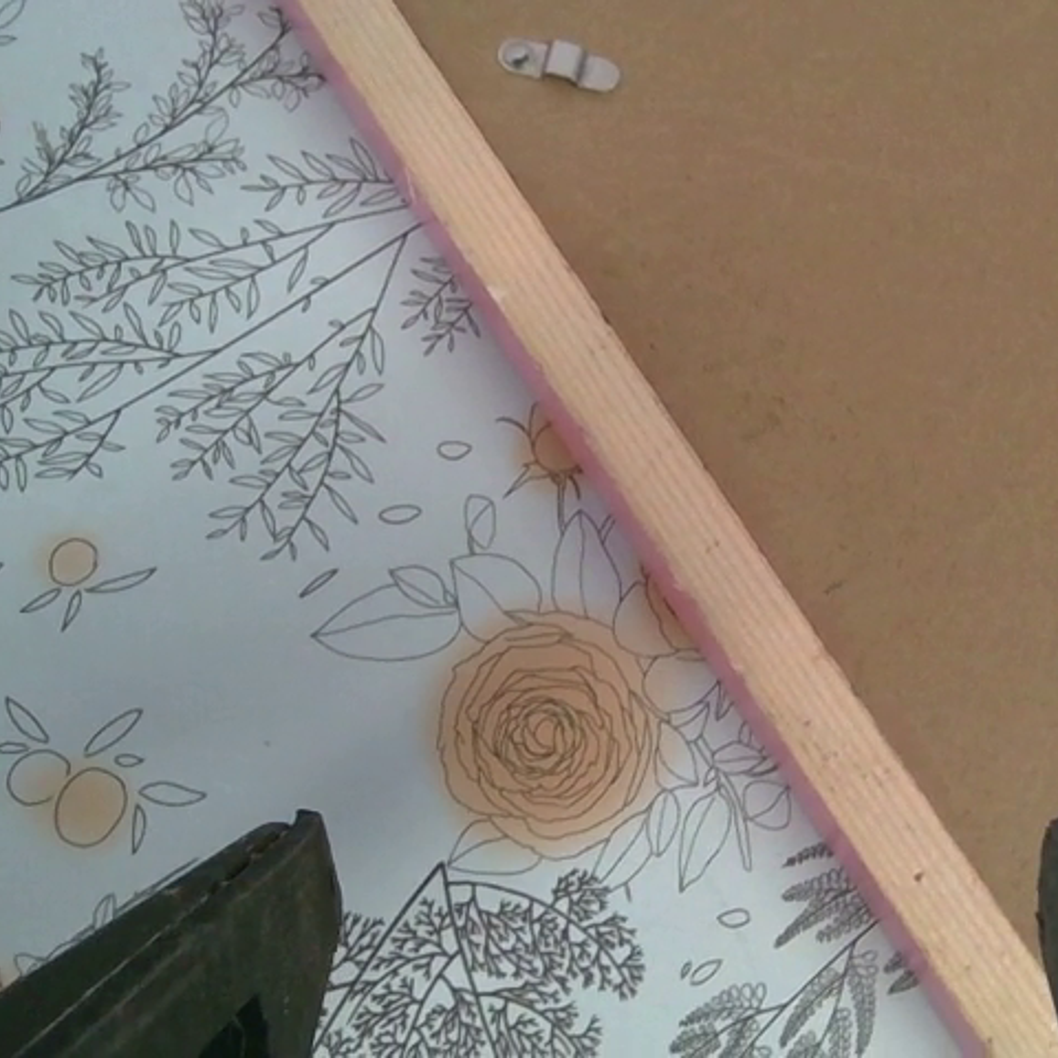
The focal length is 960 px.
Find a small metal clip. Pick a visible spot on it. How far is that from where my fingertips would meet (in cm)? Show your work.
Where the fingertips would meet: pixel (685, 871), depth ≈ 9.5 cm
Small metal clip: pixel (563, 60), depth ≈ 18.6 cm
Ahead = object depth − fingertip depth = 18.6 − 9.5 = 9.1 cm
Right of the fingertips ≈ -2.2 cm
Down from the fingertips ≈ -12.6 cm
Straight-line distance = √(ahead² + right² + down²) = √(9.1² + (-2.2)² + (-12.6)²) = 15.7 cm
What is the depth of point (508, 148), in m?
0.18
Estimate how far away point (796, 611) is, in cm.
16.1
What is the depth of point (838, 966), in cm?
16.9
